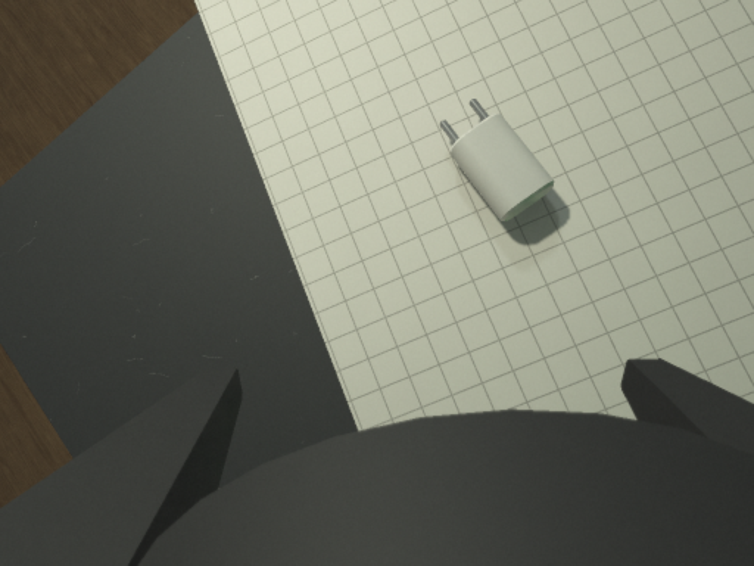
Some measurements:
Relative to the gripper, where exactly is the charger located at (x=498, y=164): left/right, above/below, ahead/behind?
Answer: 4.8 cm to the right, 0.6 cm up, 15.9 cm forward
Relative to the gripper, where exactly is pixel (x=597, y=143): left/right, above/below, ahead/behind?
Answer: 10.4 cm to the right, 1.1 cm up, 17.9 cm forward
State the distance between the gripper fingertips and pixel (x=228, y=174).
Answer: 22.3 cm
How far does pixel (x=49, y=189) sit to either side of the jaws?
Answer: 21.3 cm to the left
